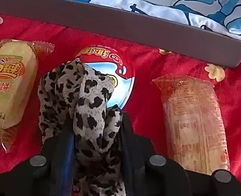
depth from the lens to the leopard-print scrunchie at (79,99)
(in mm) Approximately 103 millimetres
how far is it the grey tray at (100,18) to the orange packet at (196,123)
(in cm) Approximately 12.6 centimetres
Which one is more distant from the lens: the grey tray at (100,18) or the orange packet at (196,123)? The grey tray
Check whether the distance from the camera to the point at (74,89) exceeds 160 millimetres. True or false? False
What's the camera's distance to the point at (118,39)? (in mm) Approximately 207 millimetres
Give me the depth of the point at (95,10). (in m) Approximately 0.185 metres
